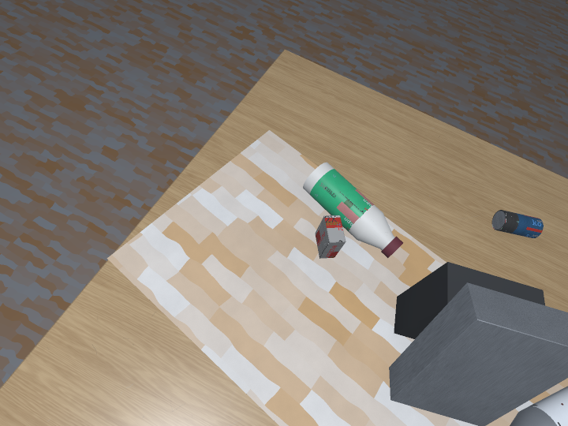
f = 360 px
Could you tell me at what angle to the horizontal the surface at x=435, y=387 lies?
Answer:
about 72 degrees
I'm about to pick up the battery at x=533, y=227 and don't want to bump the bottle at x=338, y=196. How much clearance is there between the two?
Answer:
about 17.8 centimetres
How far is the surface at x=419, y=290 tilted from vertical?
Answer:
about 0 degrees
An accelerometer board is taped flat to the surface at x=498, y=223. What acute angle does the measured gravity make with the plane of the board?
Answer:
about 0 degrees
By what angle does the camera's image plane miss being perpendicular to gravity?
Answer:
about 31 degrees
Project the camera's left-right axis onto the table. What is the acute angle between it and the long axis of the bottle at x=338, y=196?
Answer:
about 47 degrees
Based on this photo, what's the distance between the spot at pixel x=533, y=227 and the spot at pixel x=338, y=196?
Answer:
about 31.3 centimetres
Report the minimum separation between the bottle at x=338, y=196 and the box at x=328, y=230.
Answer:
about 1.2 centimetres
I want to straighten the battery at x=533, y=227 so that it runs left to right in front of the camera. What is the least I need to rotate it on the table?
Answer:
about 9 degrees
